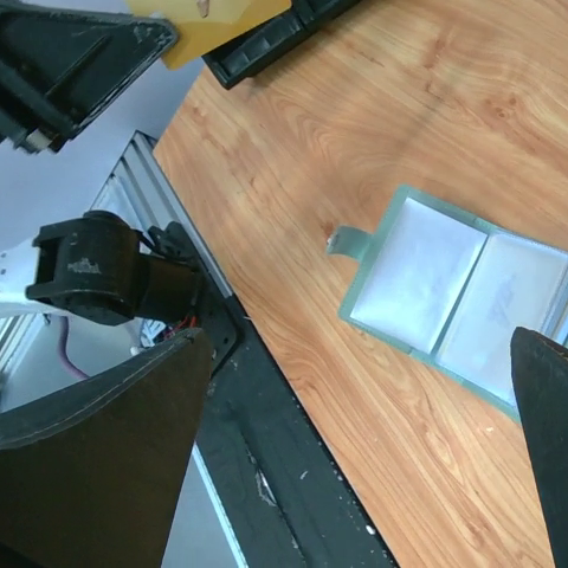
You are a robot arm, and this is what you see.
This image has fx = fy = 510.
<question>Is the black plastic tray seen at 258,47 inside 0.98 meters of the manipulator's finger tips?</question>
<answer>Yes</answer>
